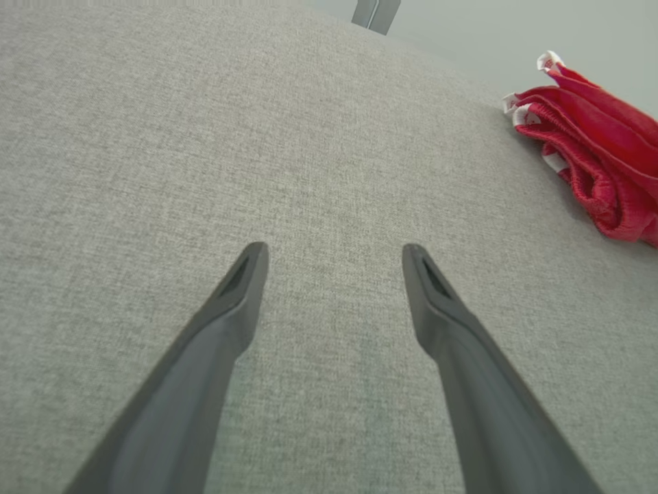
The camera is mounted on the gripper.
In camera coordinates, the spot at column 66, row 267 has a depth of 112 millimeters.
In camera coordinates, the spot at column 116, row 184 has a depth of 133 millimeters.
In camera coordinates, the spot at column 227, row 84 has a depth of 189 millimeters.
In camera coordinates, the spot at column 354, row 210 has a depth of 166 millimeters.
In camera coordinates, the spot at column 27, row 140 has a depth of 130 millimeters.
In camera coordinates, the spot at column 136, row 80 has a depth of 168 millimeters.
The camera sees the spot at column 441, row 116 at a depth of 248 millimeters.
